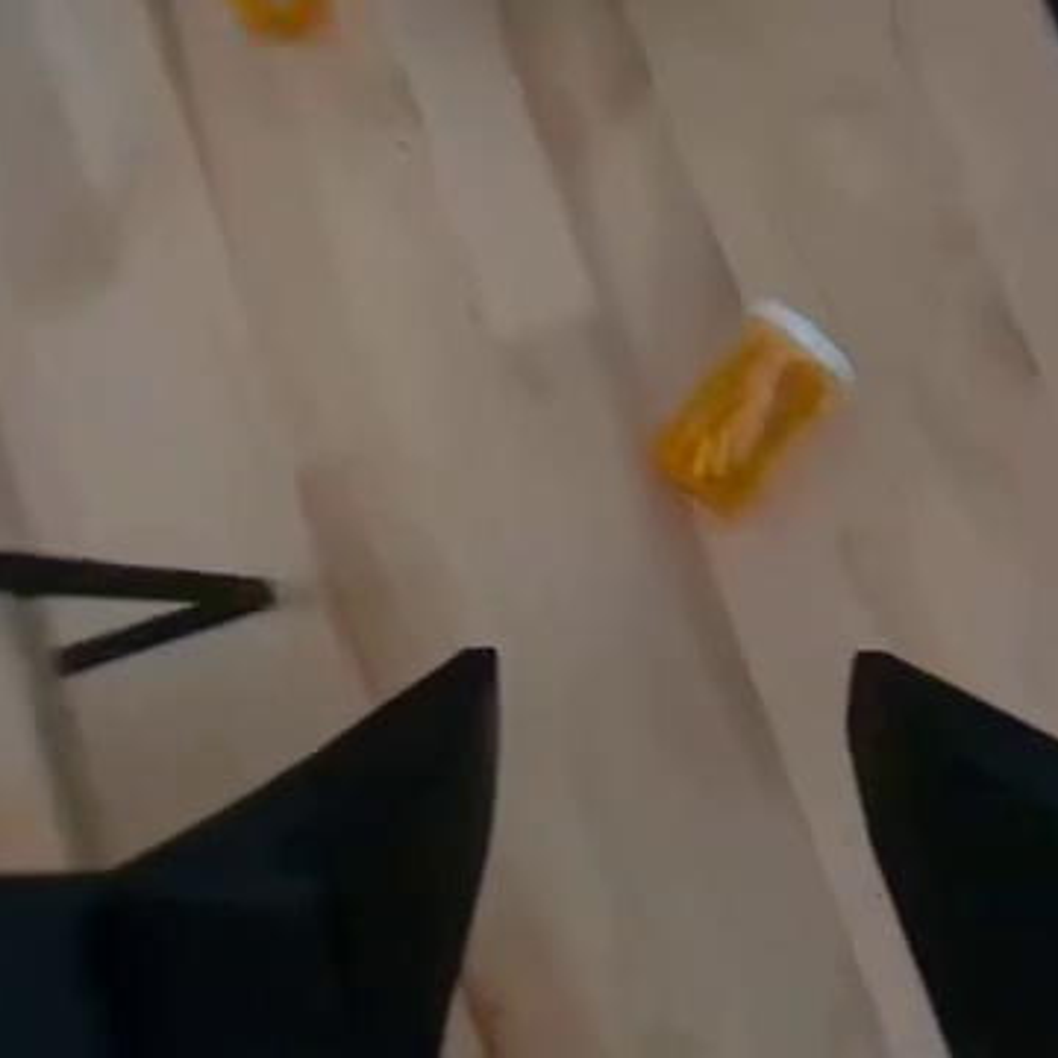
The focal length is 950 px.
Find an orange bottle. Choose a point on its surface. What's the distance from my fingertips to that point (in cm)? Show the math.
Where the fingertips would meet: at (693, 703), depth ≈ 11.0 cm
Orange bottle: at (771, 386), depth ≈ 36.1 cm
Ahead = object depth - fingertip depth = 36.1 - 11.0 = 25.1 cm
Right of the fingertips ≈ 5.3 cm
Down from the fingertips ≈ -7.6 cm
Distance = sqrt(ahead^2 + right^2 + down^2) = sqrt(25.1^2 + 5.3^2 + (-7.6)^2) = 26.8 cm
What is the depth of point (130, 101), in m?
0.40
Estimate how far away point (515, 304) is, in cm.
37.4
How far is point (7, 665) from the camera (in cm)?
21.9
